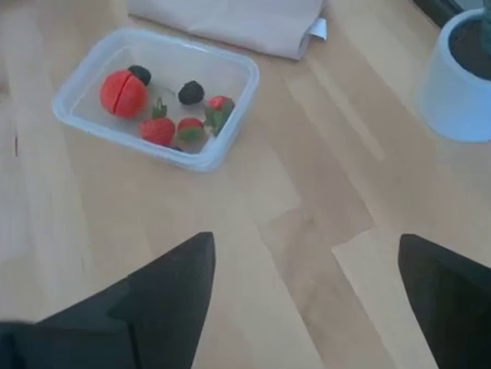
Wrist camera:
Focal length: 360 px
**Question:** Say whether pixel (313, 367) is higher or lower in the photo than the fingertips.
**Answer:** lower

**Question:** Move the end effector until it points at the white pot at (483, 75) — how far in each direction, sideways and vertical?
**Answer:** 0.157 meters to the right; 0.047 meters up

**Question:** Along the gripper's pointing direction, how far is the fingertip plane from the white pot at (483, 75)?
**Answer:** 0.214 meters

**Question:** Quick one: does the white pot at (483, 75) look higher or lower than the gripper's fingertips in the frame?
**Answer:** higher

